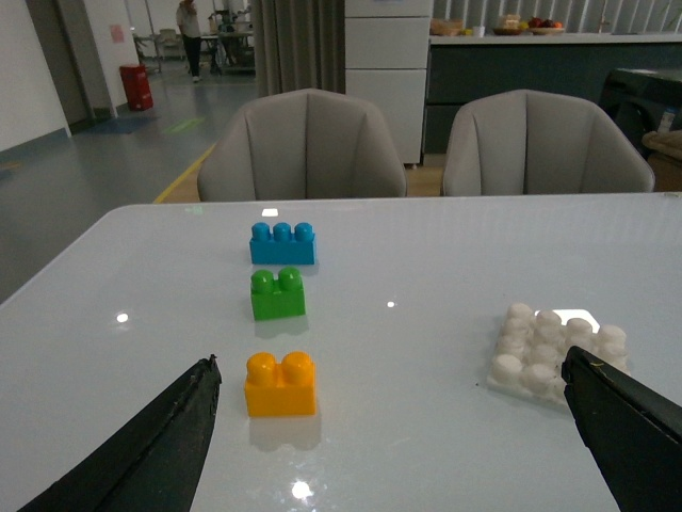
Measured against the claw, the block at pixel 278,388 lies left.
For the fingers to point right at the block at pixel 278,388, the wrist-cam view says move down.
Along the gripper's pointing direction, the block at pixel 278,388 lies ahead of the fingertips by 19.4 cm.
